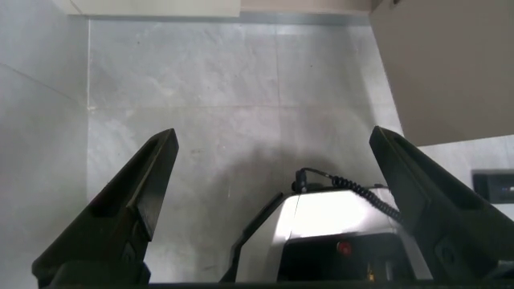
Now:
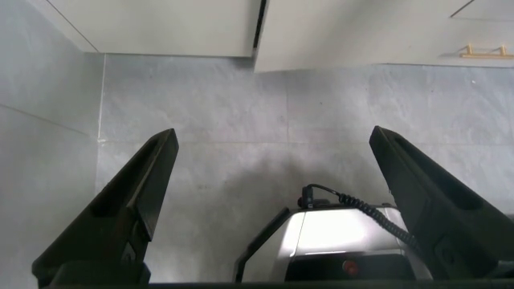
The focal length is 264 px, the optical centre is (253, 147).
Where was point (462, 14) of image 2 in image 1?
out of view
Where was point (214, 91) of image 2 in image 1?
[203, 56]
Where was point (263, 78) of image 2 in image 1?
[252, 41]
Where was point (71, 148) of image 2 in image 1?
[61, 111]
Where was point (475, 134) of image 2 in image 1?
hidden
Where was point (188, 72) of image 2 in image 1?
[176, 37]
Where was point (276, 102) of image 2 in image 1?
[267, 66]
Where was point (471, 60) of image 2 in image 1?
hidden
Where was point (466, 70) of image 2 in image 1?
hidden
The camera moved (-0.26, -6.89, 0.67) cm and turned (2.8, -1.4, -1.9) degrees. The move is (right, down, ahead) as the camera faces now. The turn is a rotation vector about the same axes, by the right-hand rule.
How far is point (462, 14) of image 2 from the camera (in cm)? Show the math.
Same point in image 1: out of view, so can't triangulate
Depth ≈ 54.1 cm
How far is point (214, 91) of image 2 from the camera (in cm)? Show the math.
Same point in image 1: (203, 56)
Lens distortion: small
Corrected for the turn = (203, 56) rotated by (-2.8, 1.4, 1.9) degrees = (213, 69)
Disparity in y = 69 − 91 = -22 px
Pixels from centre = 69 − 147 = -78 px
Depth = (focal length × move down − pixels from centre × move ahead) / disparity = (264 × (-6.89) − (-78) × 0.67) / (-22) = (-1818.96 − (-52.26)) / (-22) = -1766.7 / (-22) = 80.3 cm
